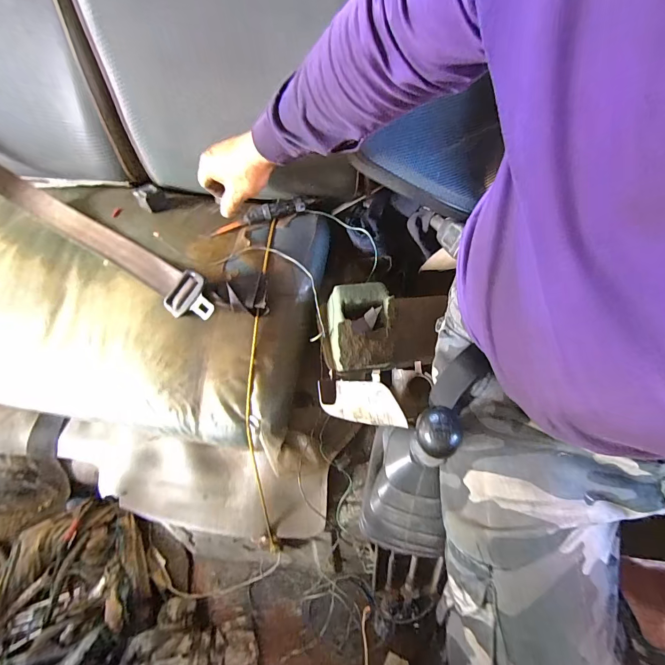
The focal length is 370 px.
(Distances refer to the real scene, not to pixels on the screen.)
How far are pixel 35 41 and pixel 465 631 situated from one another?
86.7cm

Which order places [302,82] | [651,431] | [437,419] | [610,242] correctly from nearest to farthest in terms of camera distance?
1. [610,242]
2. [651,431]
3. [437,419]
4. [302,82]

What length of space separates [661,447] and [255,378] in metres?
0.455

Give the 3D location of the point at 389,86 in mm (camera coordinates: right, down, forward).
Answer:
(55, -230, 335)

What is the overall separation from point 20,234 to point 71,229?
83mm

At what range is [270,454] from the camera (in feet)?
1.739

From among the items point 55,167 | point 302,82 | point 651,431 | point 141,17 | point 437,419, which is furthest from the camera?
point 55,167

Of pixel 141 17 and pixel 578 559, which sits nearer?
pixel 578 559

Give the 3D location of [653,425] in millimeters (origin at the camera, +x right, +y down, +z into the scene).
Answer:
(223, 64, 236)

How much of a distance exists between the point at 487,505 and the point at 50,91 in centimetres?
78.5

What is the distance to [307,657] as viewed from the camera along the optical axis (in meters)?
0.676

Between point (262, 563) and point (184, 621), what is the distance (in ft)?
0.565

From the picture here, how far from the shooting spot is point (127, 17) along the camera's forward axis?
469mm

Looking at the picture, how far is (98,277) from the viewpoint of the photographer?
595 mm

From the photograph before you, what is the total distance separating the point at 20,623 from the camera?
0.750 meters

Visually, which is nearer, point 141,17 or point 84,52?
point 141,17

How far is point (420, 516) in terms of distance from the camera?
0.459 metres

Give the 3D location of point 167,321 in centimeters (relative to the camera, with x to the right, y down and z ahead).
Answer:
(-23.3, -1.6, 55.0)

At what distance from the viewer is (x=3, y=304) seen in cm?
60.0

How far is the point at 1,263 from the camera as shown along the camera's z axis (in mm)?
621

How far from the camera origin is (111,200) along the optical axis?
2.156 feet

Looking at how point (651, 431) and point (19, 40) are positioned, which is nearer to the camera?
point (651, 431)

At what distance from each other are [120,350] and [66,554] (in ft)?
1.600
